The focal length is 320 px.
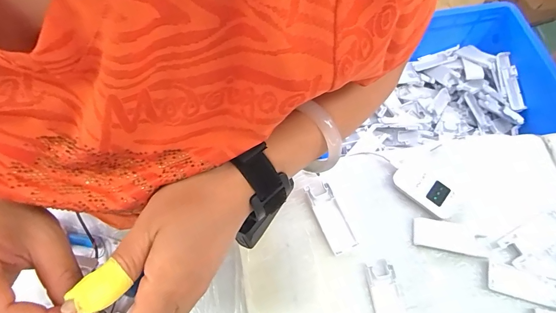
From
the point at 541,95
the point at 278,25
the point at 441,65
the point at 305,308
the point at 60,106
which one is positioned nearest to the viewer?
the point at 278,25

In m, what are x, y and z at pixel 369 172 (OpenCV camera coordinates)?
(0.143, 0.025, 0.496)

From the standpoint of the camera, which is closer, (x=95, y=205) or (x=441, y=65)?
(x=95, y=205)

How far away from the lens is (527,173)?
1.676 feet

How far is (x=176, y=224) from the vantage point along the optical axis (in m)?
0.19

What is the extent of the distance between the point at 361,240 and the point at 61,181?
14.71 inches

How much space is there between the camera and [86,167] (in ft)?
0.66

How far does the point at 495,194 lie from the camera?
495 millimetres

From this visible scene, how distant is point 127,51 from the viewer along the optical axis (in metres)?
0.14

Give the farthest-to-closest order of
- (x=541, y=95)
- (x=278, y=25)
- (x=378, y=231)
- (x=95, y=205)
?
(x=541, y=95) → (x=378, y=231) → (x=95, y=205) → (x=278, y=25)

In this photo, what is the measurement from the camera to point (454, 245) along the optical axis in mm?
461

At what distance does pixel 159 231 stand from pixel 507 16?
3.002ft

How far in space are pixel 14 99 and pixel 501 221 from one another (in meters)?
0.57

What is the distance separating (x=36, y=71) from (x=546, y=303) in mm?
604

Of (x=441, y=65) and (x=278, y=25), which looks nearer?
(x=278, y=25)

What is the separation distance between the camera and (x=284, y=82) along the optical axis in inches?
6.42

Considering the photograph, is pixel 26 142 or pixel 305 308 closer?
pixel 26 142

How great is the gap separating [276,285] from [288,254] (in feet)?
0.14

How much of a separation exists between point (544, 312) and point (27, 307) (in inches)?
22.21

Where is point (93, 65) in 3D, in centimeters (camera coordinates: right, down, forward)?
(-9.5, -4.7, 16.3)

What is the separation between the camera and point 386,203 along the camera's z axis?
48.1 centimetres

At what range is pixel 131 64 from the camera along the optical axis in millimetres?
150

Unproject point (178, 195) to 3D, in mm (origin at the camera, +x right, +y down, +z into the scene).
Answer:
(-62, 24, 199)
